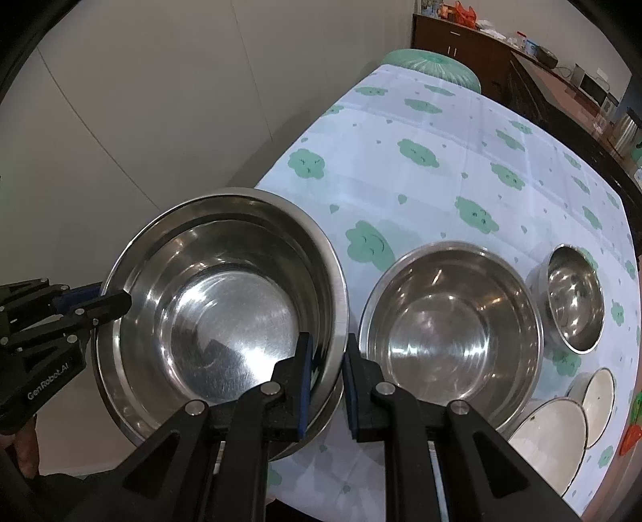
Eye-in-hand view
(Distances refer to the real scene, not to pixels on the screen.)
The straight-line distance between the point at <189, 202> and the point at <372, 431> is 17.5 cm.
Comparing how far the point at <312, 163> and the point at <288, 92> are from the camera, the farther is the point at <288, 92>.
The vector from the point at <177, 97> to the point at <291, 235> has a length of 44.5 cm.
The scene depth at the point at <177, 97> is 31.7 cm.
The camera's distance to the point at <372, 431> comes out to 6.3 cm.
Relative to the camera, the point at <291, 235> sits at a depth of 15.2 cm.
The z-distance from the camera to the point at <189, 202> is 15.3 cm.
